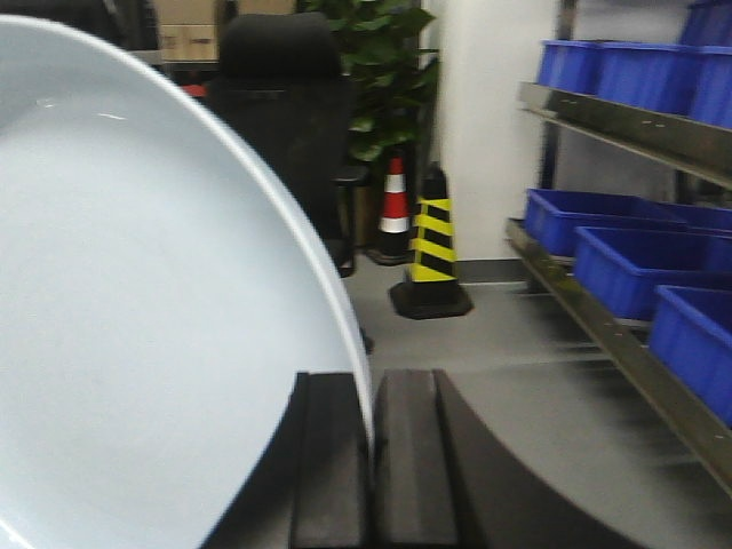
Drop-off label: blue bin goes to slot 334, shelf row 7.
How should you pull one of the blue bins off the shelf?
Hold it firmly by its edge and keep it level while sliding it out slowly.
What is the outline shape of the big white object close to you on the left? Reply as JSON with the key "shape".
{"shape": "round"}
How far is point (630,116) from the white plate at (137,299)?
155.2 centimeters
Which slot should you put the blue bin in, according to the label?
slot 334
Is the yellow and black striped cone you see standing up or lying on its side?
standing upright
